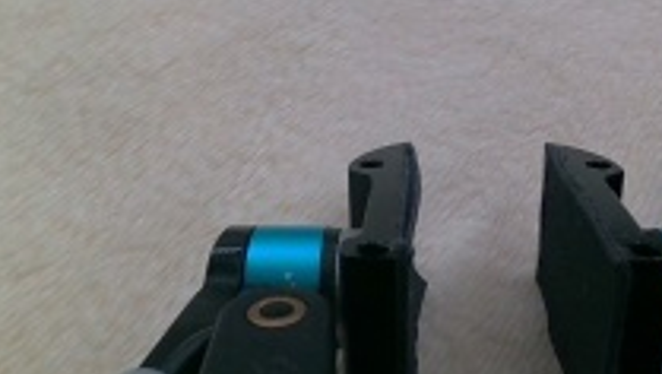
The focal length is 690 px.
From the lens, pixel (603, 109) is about 15 centimetres away.
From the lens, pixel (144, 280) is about 11 centimetres away.
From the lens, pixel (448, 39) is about 17 centimetres away.
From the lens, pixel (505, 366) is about 10 centimetres away.
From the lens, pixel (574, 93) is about 16 centimetres away.
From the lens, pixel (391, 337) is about 8 centimetres away.
